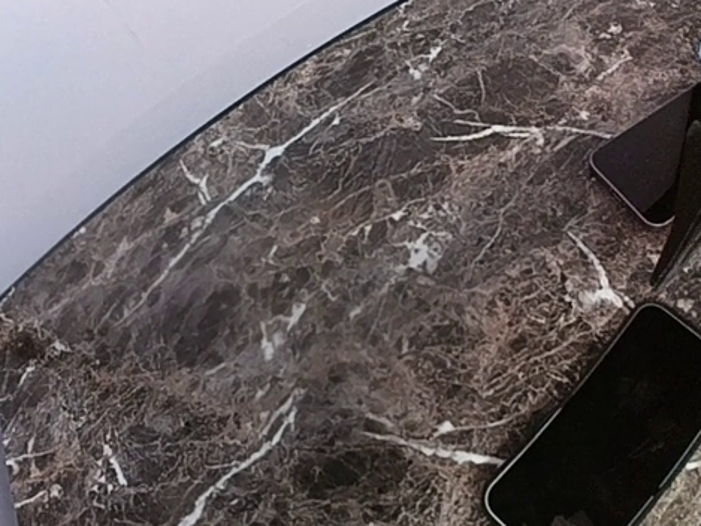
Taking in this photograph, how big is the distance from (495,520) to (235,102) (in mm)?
435

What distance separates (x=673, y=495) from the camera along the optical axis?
212 mm

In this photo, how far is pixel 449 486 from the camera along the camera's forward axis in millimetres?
256

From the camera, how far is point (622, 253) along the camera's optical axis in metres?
0.282

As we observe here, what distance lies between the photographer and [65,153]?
0.434 metres

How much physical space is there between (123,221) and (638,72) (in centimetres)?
45.9

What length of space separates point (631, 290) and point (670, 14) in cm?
27.3

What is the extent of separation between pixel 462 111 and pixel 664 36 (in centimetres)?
19.4

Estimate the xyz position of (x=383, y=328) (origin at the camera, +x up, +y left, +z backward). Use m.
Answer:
(-0.040, -0.020, -0.311)

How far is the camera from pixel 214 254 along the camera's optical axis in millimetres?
385

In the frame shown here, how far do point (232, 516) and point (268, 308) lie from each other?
0.460 ft

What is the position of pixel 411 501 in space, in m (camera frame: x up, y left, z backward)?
(-0.129, -0.034, -0.258)

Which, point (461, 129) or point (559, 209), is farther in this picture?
point (461, 129)

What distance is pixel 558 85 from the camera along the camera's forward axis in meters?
0.354

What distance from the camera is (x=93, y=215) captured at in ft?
1.607

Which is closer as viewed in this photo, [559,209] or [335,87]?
[559,209]

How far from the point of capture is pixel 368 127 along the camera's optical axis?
39.3 cm

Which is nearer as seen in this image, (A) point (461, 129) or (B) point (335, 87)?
(A) point (461, 129)

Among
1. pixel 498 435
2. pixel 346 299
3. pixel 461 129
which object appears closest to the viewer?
pixel 498 435

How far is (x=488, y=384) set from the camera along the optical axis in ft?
0.902

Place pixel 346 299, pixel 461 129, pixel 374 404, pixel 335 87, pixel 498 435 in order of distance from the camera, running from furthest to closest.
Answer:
pixel 335 87 > pixel 461 129 > pixel 346 299 > pixel 374 404 > pixel 498 435

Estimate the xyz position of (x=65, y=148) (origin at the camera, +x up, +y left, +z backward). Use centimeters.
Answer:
(11.3, 27.1, -43.1)

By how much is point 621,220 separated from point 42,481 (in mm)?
473
